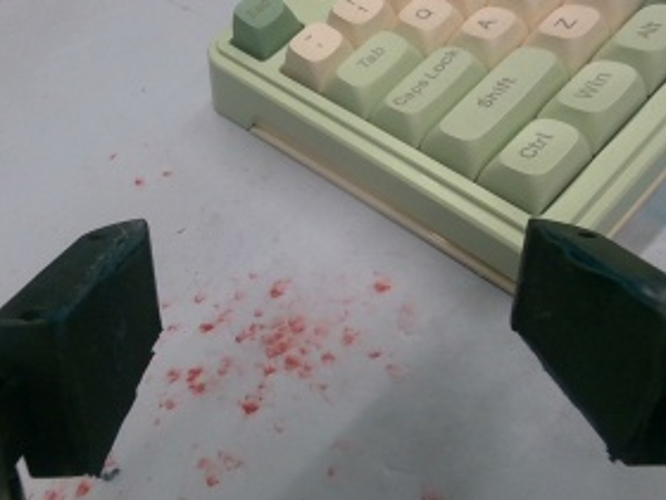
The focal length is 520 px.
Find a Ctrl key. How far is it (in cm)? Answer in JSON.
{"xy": [541, 160], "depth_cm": 12.2}
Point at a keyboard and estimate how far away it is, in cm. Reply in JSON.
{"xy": [493, 113], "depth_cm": 13.2}
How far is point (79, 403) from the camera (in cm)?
7.6
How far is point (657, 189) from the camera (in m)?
0.14
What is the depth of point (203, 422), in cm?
14.5
